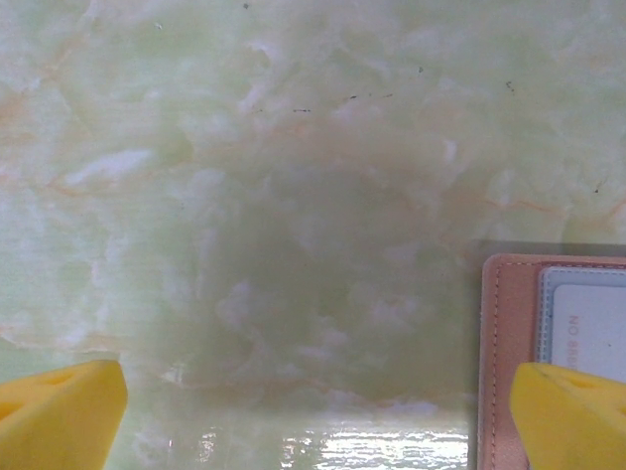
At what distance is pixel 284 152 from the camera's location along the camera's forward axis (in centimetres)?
12.7

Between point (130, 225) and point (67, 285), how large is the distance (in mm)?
29

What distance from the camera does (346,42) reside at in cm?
12.7

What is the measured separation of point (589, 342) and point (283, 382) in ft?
0.32

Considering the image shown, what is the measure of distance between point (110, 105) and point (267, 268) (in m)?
0.08

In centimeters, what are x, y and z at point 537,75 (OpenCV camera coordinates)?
(7.2, -5.2, 12.5)

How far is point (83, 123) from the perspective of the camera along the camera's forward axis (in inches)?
5.10

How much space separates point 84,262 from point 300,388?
82 millimetres

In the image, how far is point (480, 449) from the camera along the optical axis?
0.12m

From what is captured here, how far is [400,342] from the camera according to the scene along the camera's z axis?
0.12 meters

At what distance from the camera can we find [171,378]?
0.12 m

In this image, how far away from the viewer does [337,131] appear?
0.13m

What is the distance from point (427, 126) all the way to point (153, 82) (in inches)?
3.60

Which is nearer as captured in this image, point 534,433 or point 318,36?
point 534,433

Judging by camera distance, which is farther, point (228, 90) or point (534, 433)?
point (228, 90)

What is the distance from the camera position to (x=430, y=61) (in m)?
0.13

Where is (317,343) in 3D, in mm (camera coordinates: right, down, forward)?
(2, 34, 124)

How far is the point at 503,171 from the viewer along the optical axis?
4.88 inches

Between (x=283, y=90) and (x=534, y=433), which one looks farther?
(x=283, y=90)

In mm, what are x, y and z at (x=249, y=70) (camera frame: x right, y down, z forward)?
(-21, -54, 128)

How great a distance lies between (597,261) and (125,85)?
16.4 centimetres
